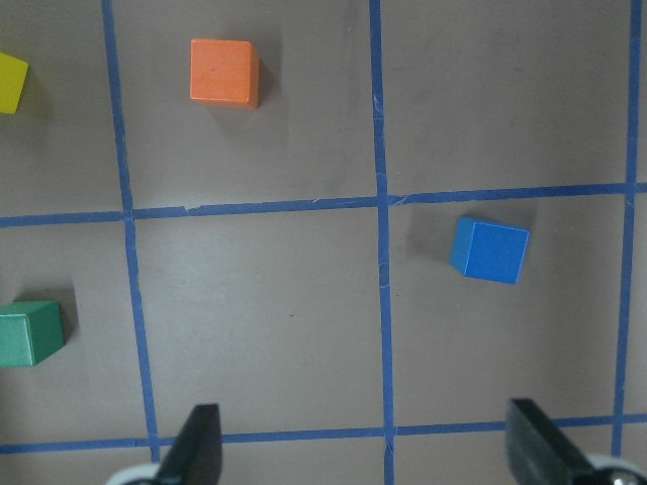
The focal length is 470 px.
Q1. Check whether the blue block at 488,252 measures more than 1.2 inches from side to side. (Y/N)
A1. Y

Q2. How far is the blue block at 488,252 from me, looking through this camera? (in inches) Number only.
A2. 15.8

